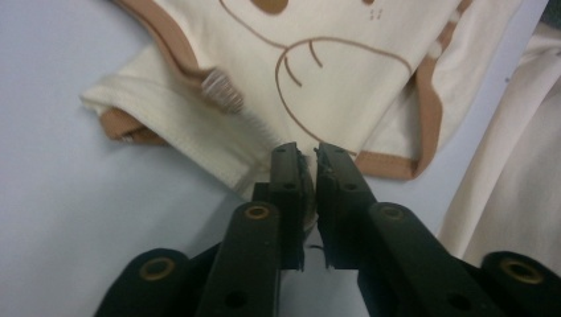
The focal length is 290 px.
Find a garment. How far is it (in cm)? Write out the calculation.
Pixel: (353, 74)
Edge pixels: (82, 98), (471, 98)
Apparent span = 471 − 82 = 389 px
Real span ≈ 17.1 cm
Depth = focal length × real span / apparent span = 290 × 17.1 / 389 = 12.7 cm
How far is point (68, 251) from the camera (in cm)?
9.7
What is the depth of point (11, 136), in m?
0.108
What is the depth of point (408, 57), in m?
0.128
